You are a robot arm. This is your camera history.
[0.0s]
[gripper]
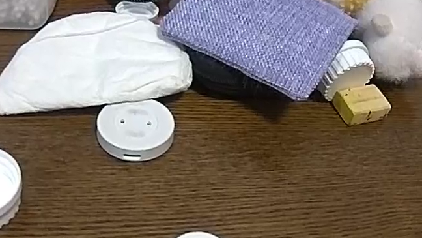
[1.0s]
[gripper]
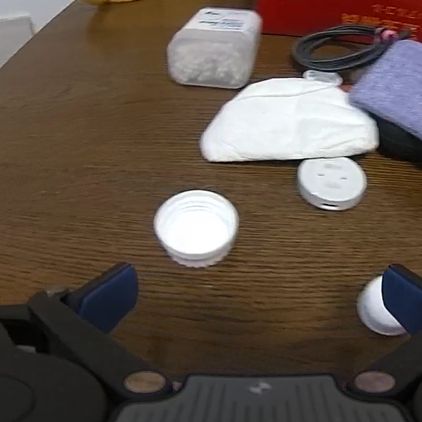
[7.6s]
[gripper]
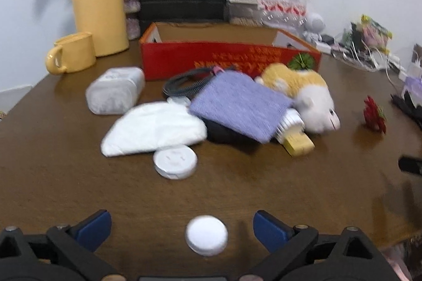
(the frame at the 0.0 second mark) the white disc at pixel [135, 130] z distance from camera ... 247 millimeters
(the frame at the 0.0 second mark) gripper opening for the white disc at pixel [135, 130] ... 40 millimeters
